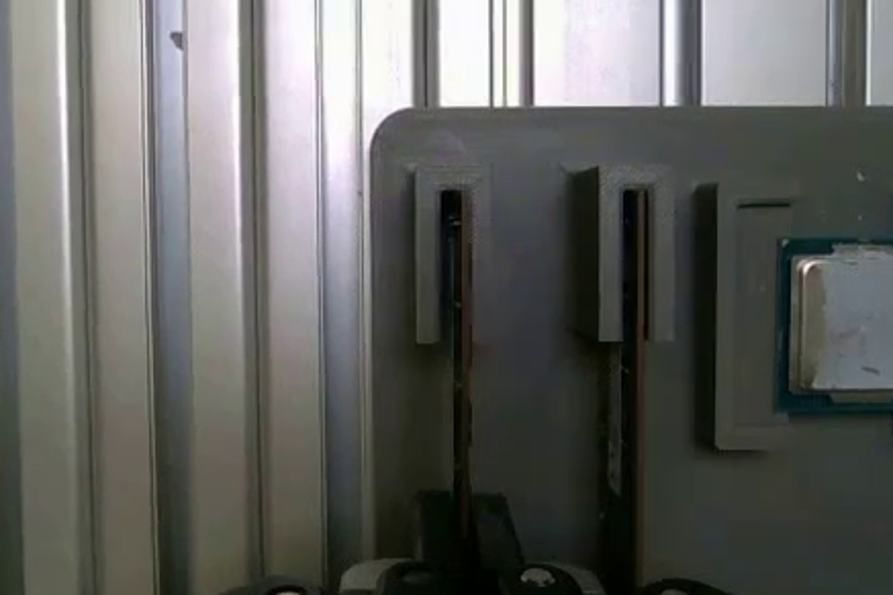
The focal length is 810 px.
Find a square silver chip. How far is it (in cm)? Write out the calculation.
Location: (865, 299)
Endpoints: (864, 244), (864, 399)
Apparent size = 399 − 244 = 155 px
True size ≈ 3.3 cm
Distance = focal length × true size ÷ apparent size = 810 × 3.3 ÷ 155 = 17.2 cm
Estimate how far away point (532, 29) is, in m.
0.183
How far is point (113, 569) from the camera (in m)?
0.187
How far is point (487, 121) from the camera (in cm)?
17.5
